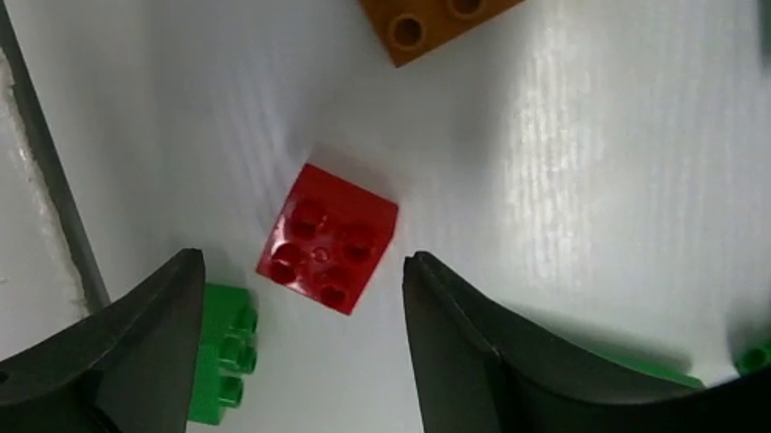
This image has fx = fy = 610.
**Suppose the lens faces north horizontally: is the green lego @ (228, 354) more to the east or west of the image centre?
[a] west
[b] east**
[a]

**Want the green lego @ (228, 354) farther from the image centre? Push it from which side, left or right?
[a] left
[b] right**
[b]

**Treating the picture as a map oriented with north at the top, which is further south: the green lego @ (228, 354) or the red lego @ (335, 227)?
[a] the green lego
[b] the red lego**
[a]

